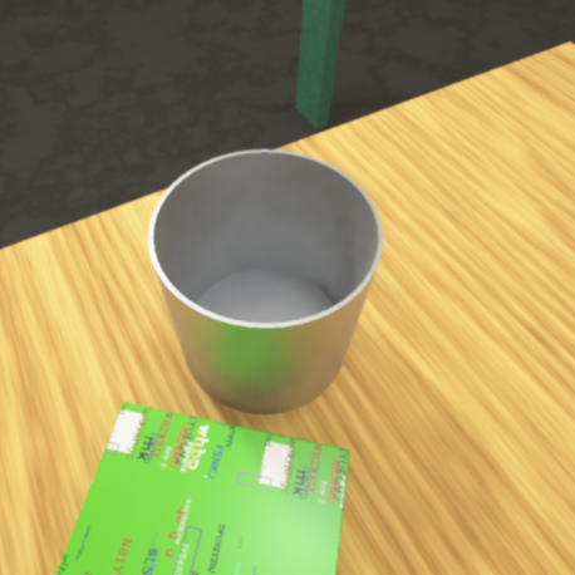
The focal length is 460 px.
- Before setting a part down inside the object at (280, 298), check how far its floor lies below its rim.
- 11 centimetres
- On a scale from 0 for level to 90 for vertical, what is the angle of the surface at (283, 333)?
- 89 deg
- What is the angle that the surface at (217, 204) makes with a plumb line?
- 0 deg
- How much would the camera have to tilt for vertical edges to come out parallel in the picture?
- 55 deg
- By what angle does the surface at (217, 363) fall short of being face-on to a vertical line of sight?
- 90 deg
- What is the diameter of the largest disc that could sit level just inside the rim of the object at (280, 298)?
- 11 centimetres
